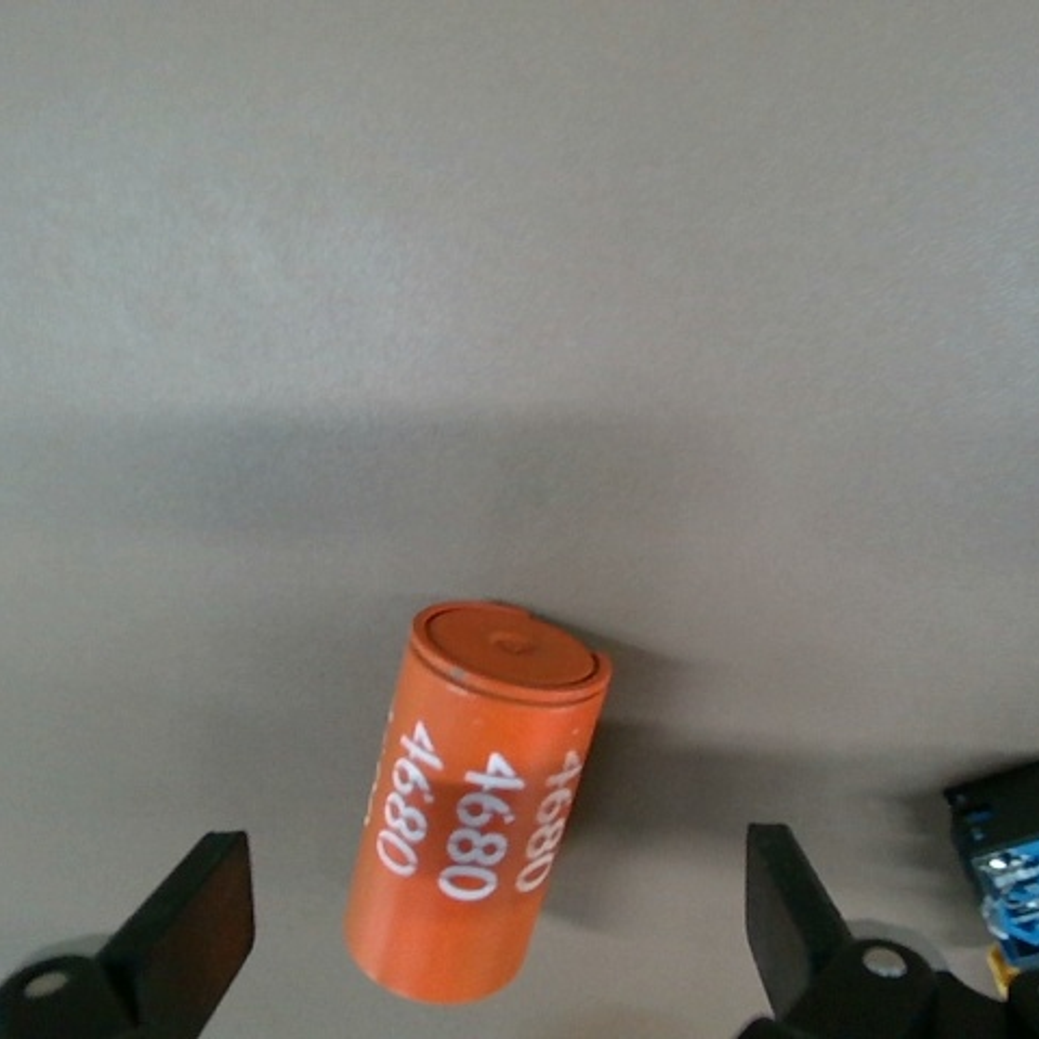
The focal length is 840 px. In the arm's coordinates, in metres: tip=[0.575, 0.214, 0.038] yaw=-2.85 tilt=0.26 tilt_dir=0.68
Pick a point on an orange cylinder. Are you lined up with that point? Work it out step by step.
Orange cylinder: pixel (498, 691)
Spot straight below the gripper: (517, 822)
Offset right in the picture ≈ -0.003 m
Offset up in the picture ≈ 0.029 m
Picture right, in the arm's axes = (cos(yaw), sin(yaw)) = (cos(-2.85), sin(-2.85)) = (-0.958, -0.287)
Picture up, in the arm's axes = (-sin(yaw), cos(yaw)) = (0.287, -0.958)
Move = offset right × picture right + offset up × picture up = -0.003 × (-0.958, -0.287) + 0.029 × (0.287, -0.958) = (0.011, -0.027) m
New position = tip + move = (0.575, 0.214) + (0.011, -0.027) = (0.586, 0.187) m
Length of the move = √(0.011² + (-0.027)²) = 0.029 m
Lined up (within 0.02 m)? 0.029 ≥ 0.02, so no
